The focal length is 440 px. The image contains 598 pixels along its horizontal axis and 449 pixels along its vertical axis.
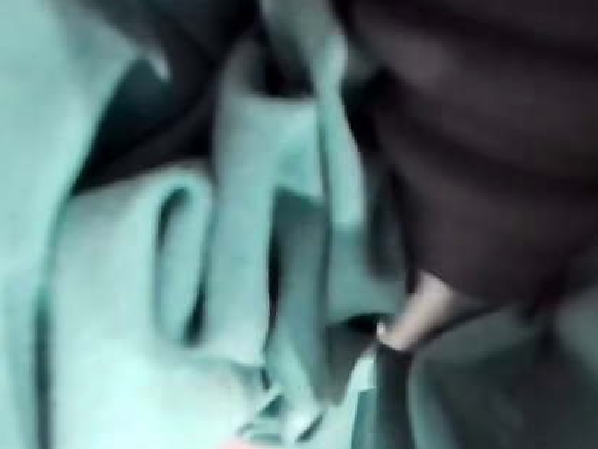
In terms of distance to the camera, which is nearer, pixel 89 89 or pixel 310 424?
pixel 89 89

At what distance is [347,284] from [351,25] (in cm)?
3.9

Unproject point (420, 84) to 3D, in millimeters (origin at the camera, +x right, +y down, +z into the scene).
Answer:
(17, -19, 57)

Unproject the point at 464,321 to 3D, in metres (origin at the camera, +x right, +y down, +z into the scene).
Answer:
(0.031, 0.018, 0.081)

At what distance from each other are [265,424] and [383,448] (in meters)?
0.024

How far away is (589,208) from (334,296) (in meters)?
0.042

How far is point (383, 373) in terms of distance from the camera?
0.298 feet

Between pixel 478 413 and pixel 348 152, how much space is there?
53 millimetres

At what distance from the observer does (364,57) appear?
0.062 metres

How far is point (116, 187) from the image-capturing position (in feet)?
0.189

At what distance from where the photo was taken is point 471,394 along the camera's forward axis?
79mm

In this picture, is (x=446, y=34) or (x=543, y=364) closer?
(x=446, y=34)

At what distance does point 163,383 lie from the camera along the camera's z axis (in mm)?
66

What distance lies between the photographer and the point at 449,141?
2.45 inches

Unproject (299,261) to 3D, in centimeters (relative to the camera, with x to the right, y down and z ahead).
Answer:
(0.0, 0.5, 6.7)

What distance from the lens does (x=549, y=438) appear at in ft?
0.230

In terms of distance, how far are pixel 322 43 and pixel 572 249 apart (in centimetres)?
5.0

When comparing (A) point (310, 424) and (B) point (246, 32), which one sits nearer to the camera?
(B) point (246, 32)

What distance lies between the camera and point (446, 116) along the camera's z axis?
59 millimetres

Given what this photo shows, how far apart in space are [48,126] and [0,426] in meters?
0.035

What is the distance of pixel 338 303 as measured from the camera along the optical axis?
0.072 m
